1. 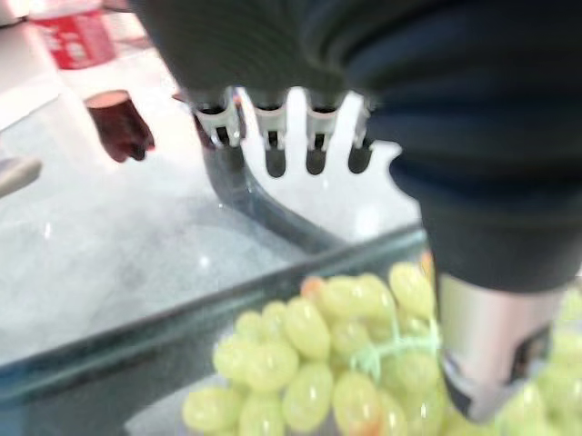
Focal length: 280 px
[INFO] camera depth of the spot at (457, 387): 0.070 meters
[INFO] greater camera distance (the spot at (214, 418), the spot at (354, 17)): the spot at (214, 418)
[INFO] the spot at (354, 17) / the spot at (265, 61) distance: 0.031 meters
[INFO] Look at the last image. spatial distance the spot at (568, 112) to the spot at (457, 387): 0.063 meters
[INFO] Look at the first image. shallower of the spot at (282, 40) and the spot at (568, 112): the spot at (568, 112)
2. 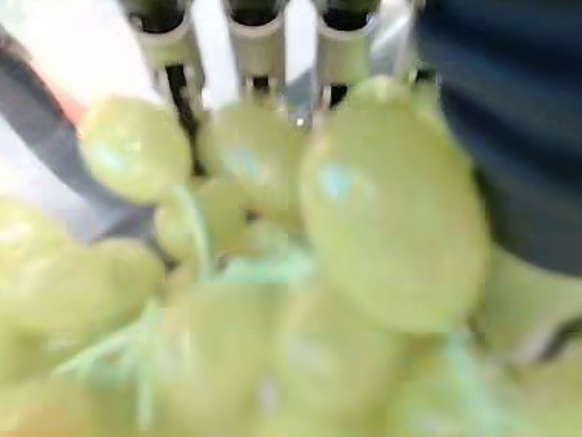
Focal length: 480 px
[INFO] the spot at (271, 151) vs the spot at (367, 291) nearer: the spot at (367, 291)
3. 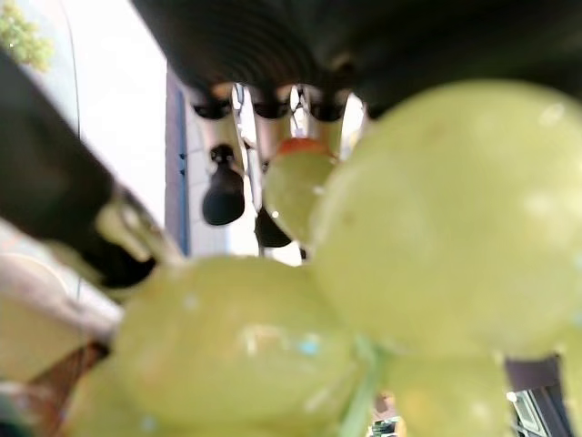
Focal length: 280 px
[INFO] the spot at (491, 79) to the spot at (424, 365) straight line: 0.056 meters
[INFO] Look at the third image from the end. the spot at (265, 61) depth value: 0.072 meters
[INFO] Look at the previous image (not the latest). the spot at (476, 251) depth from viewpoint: 0.072 meters
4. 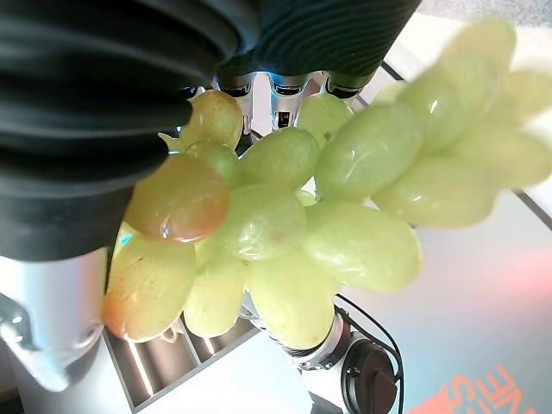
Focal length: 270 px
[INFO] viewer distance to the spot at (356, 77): 0.105 meters
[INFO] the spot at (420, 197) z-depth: 0.086 meters
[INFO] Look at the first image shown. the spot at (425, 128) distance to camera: 0.048 meters
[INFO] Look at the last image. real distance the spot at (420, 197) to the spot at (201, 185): 0.068 meters
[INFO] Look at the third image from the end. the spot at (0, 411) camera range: 0.076 meters
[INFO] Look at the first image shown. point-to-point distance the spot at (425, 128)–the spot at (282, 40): 0.039 meters
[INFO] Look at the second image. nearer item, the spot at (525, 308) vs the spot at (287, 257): the spot at (525, 308)
